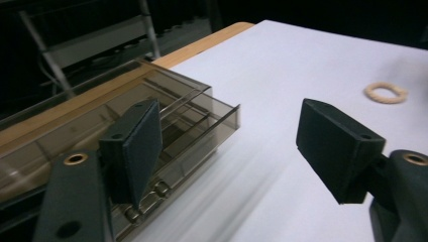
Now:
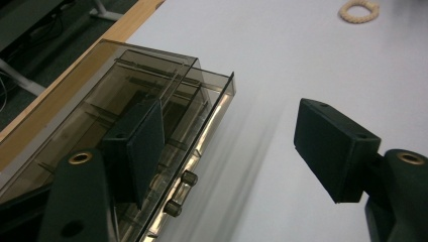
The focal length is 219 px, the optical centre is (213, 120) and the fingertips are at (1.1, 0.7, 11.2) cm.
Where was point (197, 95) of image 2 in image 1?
[202, 123]
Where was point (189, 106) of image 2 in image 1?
[188, 131]
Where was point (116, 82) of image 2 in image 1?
[136, 97]
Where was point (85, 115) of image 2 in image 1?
[98, 117]
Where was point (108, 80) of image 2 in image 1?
[130, 93]
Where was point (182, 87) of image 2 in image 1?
[190, 113]
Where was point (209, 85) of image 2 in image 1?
[217, 116]
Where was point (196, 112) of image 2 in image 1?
[193, 139]
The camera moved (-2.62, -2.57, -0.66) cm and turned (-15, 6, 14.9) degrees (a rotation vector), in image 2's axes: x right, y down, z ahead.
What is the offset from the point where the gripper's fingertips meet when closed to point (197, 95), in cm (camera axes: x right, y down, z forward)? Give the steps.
In image 1: (202, 123)
Lens distortion: small
Corrected for the turn = (202, 123) rotated by (15, -6, -14.9) degrees = (172, 71)
Parallax in x = 172 − 197 = -25 px
Pixels from centre = 172 − 213 = -41 px
Depth = (focal length × move right − pixels from centre × move ahead) / parallax = (219 × (-2.62) − (-41) × (-0.66)) / (-25) = (-573.78 − 27.06) / (-25) = -600.84 / (-25) = 24.0 cm
Right of the camera = (x − centre x) × depth / focal length = (197 − 213) × 24.0 / 219 = -1.8 cm
Down from the camera = (y − centre y) × depth / focal length = (95 − 120) × 24.0 / 219 = -2.7 cm
Offset = (right, down, depth) − fingertips = (-1.8, -2.7, 24.0) − (1.1, 0.7, 11.2) = (-2.9, -3.4, 12.8) cm
Between the fingers? no
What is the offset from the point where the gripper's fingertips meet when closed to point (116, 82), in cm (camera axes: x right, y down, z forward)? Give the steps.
In image 1: (136, 97)
Lens distortion: small
Corrected for the turn = (136, 97) rotated by (15, -6, -14.9) degrees = (93, 61)
Parallax in x = 93 − 116 = -23 px
Pixels from centre = 93 − 213 = -120 px
Depth = (focal length × move right − pixels from centre × move ahead) / parallax = (219 × (-2.62) − (-120) × (-0.66)) / (-23) = (-573.78 − 79.2) / (-23) = -652.98 / (-23) = 28.4 cm
Right of the camera = (x − centre x) × depth / focal length = (116 − 213) × 28.4 / 219 = -12.6 cm
Down from the camera = (y − centre y) × depth / focal length = (82 − 120) × 28.4 / 219 = -4.9 cm
Offset = (right, down, depth) − fingertips = (-12.6, -4.9, 28.4) − (1.1, 0.7, 11.2) = (-13.7, -5.6, 17.2) cm
Between the fingers? no
